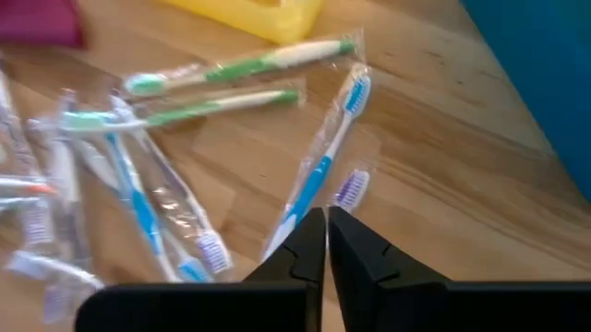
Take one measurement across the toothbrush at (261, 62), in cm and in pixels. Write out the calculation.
True size ≈ 18.8 cm
Edge pixels: (125, 88), (355, 45)
Size in the image = √((355 − 125)² + (88 − 45)²) = 234 px
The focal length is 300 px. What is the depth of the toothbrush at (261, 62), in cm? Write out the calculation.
Depth = focal length × true size ÷ size in the image = 300 × 18.8 ÷ 234 = 24.1 cm
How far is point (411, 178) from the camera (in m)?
0.212
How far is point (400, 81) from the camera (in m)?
0.217
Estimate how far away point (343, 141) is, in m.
0.221
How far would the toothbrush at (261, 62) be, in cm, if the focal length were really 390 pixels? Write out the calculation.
Depth = focal length × true size ÷ size in the image = 390 × 18.8 ÷ 234 = 31.3 cm
